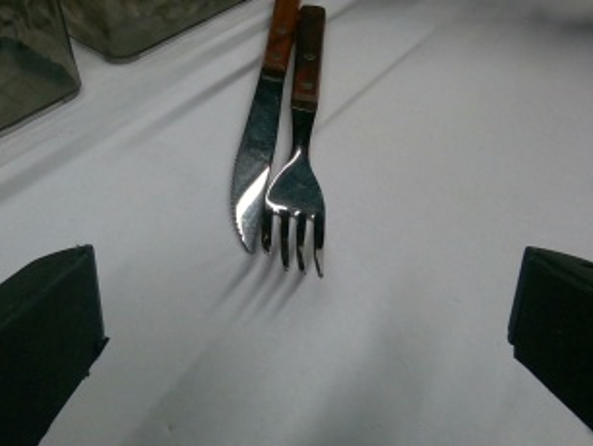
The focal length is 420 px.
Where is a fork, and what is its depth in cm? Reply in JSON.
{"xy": [293, 198], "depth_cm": 16.8}
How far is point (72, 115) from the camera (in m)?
0.189
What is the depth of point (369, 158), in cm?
19.2
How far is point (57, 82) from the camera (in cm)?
18.5
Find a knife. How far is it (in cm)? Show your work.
Position in the image: (254, 158)
Endpoints: (246, 121), (277, 127)
Apparent size = sqrt((277 - 246)^2 + (127 - 121)^2) = 32 px
Real size: about 1.4 cm
Depth = focal length * real size / apparent size = 420 * 1.4 / 32 = 18.4 cm
